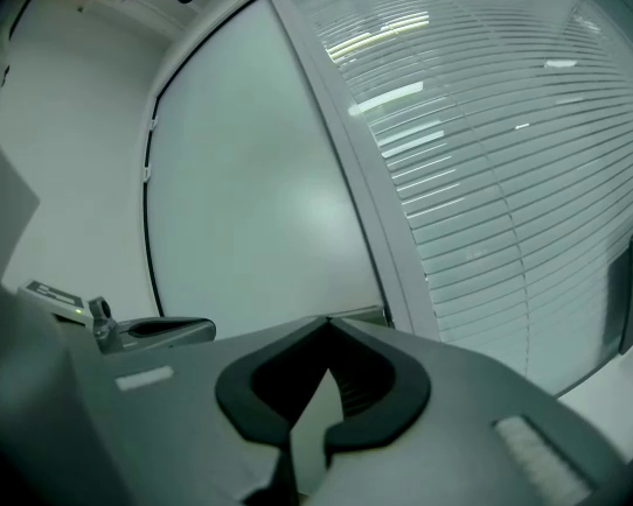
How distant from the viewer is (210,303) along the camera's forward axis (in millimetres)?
442

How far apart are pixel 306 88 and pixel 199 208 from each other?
40.4cm

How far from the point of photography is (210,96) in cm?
40.7

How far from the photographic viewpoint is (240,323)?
0.397 meters

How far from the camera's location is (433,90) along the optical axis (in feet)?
0.562

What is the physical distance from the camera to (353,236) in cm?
26.9

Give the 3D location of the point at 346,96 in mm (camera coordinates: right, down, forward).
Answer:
(45, -253, 218)

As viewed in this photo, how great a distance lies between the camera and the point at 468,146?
0.555 ft

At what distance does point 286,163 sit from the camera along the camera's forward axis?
0.304 meters

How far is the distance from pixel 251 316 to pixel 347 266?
9.75 inches

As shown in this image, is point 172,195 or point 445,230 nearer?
point 445,230

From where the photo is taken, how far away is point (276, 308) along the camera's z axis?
34.5 cm

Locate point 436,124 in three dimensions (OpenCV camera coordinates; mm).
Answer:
(173, -185, 183)

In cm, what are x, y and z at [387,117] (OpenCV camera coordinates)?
(10.6, -20.6, 20.9)

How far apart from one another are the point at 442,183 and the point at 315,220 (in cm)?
20.2

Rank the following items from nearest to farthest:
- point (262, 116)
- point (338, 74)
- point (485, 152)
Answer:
point (485, 152), point (338, 74), point (262, 116)

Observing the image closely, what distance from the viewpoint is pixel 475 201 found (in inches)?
7.05

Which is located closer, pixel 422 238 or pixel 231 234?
pixel 422 238

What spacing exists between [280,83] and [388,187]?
35.7 cm

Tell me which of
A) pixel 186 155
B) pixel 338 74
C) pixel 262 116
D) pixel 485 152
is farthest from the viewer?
pixel 186 155

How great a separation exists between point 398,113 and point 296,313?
382 millimetres

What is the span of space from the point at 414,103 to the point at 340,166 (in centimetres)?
15.7
